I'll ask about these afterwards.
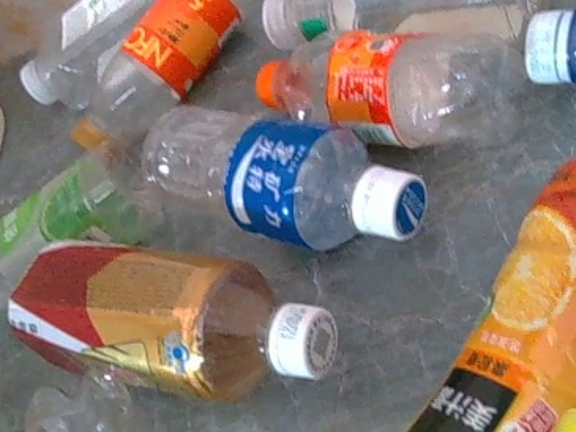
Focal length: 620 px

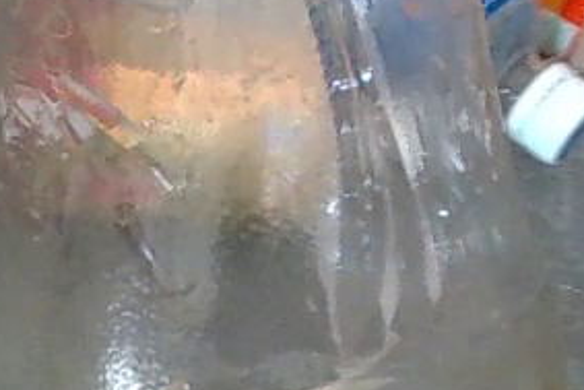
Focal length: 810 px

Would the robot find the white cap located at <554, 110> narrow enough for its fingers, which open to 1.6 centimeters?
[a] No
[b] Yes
a
